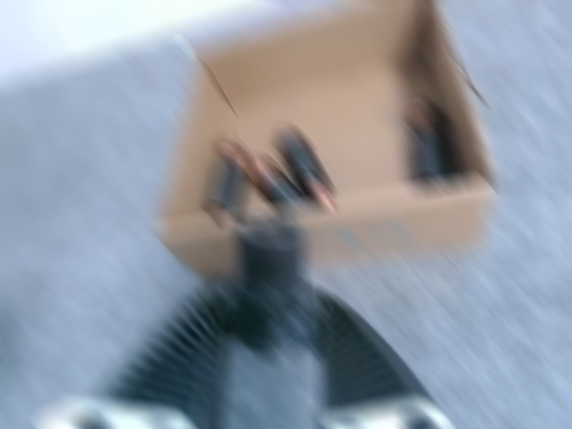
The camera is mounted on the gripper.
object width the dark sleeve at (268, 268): 16 mm
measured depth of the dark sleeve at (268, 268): 93 mm
